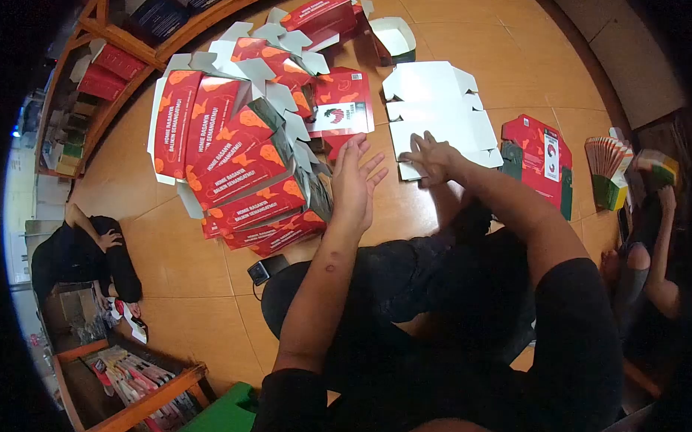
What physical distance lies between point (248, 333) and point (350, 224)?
0.636 meters

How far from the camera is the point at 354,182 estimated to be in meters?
0.302

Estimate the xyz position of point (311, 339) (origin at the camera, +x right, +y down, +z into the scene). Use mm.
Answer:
(-53, 184, 305)

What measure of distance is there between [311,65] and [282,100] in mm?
155

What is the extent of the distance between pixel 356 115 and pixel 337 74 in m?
0.133

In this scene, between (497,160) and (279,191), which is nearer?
(279,191)

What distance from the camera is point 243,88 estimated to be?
319 millimetres

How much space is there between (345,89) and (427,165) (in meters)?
0.267

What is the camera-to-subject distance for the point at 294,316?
31.2 cm

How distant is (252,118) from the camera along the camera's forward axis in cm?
27.7

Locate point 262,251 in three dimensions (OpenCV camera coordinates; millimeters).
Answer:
(-175, 74, 454)

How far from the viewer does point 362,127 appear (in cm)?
49.9

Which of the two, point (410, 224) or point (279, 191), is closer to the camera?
point (279, 191)

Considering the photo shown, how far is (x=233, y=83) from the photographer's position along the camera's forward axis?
25.7 centimetres

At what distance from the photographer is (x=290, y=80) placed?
357 millimetres

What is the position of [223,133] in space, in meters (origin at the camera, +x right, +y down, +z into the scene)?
(-0.172, -0.115, 0.274)

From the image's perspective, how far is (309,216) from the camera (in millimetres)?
413

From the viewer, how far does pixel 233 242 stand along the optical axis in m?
0.416

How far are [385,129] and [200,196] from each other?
1.564ft

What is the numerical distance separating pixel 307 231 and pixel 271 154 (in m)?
0.181
